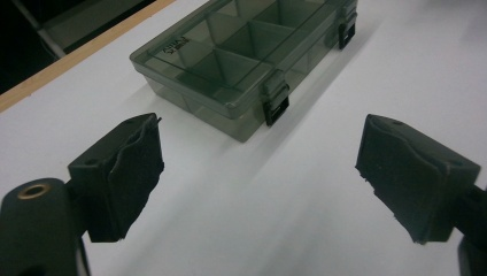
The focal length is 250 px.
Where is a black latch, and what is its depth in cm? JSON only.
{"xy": [275, 94], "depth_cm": 18.4}
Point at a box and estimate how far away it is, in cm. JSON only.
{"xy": [225, 64], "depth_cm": 21.4}
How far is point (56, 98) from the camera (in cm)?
29.7
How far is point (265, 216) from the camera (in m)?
0.16
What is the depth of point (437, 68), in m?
0.21
